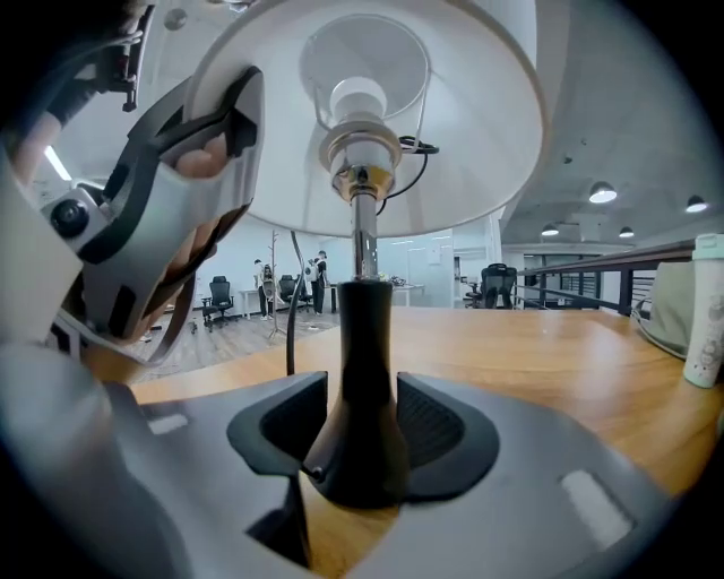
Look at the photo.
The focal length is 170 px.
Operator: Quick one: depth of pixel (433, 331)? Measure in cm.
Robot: roughly 43.4 cm
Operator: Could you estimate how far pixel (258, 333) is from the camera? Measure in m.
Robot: roughly 2.670 m
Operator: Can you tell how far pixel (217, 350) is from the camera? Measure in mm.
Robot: roughly 1842 mm
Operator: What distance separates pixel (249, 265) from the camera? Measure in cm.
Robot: roughly 393.5 cm
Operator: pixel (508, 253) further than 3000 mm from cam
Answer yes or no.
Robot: yes
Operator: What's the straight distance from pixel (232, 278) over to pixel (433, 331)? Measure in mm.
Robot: roughly 4679 mm
